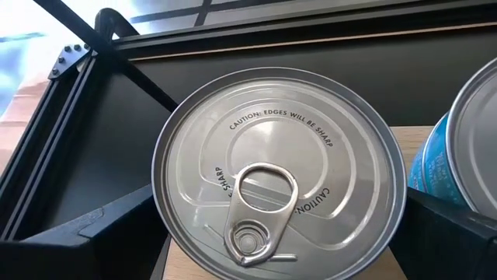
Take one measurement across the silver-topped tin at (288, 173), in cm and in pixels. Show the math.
Real span ≈ 8.5 cm
Edge pixels: (151, 173), (404, 173)
Apparent span = 404 − 151 = 253 px
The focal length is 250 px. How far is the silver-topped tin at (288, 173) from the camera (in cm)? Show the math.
Depth = focal length × real span ÷ apparent span = 250 × 8.5 ÷ 253 = 8.4 cm
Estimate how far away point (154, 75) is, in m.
0.303
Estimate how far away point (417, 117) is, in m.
0.183
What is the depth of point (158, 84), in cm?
29.4
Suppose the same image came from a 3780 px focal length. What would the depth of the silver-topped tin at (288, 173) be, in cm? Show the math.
Depth = focal length × real span ÷ apparent span = 3780 × 8.5 ÷ 253 = 127.0 cm
